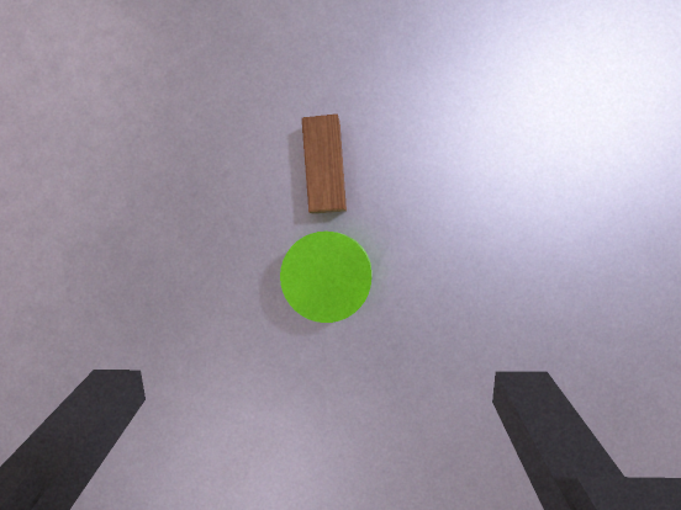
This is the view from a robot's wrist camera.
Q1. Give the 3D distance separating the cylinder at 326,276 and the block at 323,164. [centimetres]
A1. Close to 6.9 centimetres.

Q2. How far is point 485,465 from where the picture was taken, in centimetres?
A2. Estimated at 30.3 centimetres.

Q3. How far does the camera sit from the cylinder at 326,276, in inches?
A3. That's 10.7 inches.

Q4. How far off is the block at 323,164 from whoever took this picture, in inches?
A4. The block at 323,164 sits about 11.1 inches away.

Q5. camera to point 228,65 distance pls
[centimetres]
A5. I'd estimate 30.5 centimetres.

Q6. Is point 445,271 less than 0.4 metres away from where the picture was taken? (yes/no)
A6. yes

